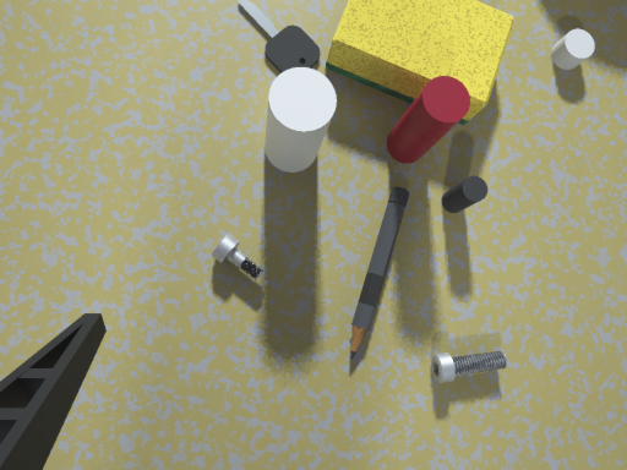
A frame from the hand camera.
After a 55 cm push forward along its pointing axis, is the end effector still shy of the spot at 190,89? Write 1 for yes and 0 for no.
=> 0
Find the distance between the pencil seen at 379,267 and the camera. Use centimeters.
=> About 28.2 cm
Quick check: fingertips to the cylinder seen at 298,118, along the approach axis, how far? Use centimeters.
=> About 15.5 cm
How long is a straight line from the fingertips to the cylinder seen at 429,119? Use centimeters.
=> About 17.4 cm
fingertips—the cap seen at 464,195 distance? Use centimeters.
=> About 19.8 cm
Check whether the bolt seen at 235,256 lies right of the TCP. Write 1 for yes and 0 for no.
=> 0
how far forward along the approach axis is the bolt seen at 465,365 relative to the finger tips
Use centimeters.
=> About 13.1 cm
